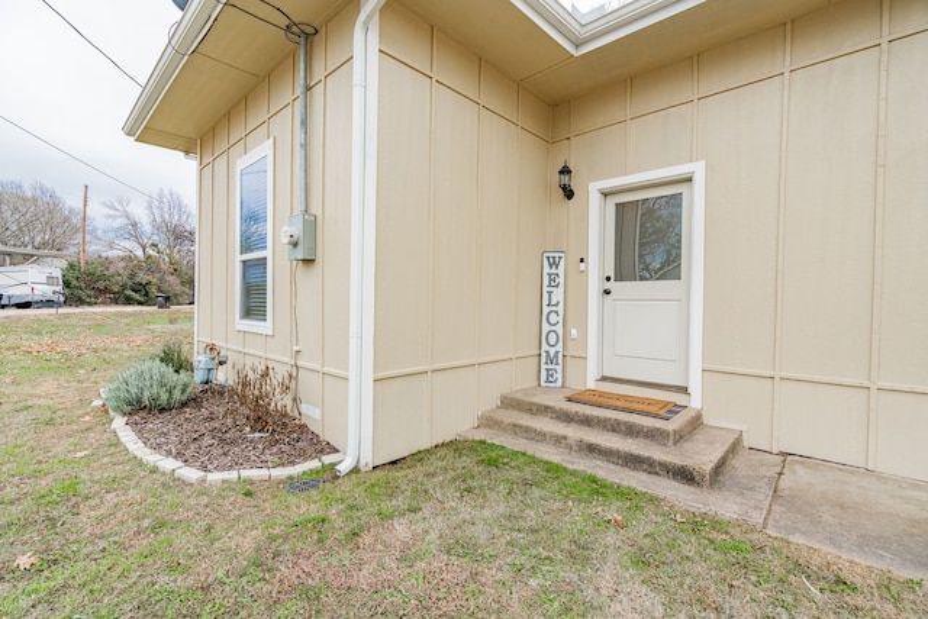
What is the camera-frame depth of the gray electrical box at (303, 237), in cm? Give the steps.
Opposite edges: (303, 212), (303, 261)
Physical size parallel to the image plane ~ 40.8 cm
Apparent size = 261 - 212 = 49 px
Focal length ~ 410 px
Distance from the camera = focal length * physical size / apparent size = 410 * 40.8 / 49 = 341.4 cm
